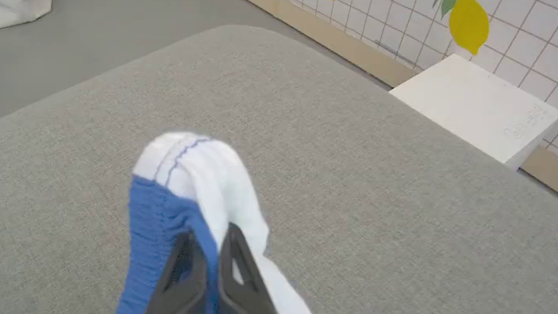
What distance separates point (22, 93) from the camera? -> roughly 0.947 metres
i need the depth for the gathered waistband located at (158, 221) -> roughly 0.099 metres
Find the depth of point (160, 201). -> roughly 0.099 metres
